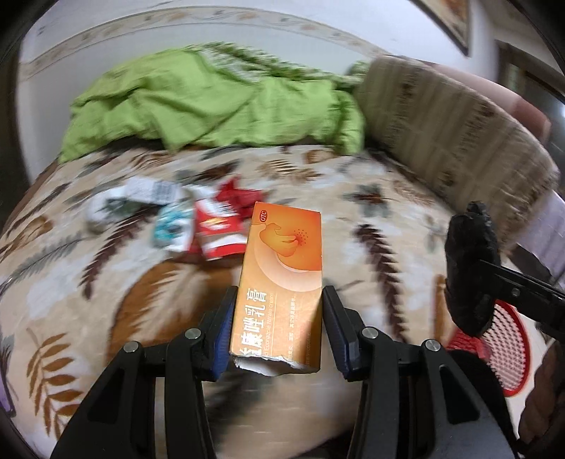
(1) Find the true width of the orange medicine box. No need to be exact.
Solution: 4 centimeters
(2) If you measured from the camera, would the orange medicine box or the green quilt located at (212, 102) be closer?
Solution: the orange medicine box
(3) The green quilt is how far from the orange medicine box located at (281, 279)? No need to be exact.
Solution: 59 centimeters
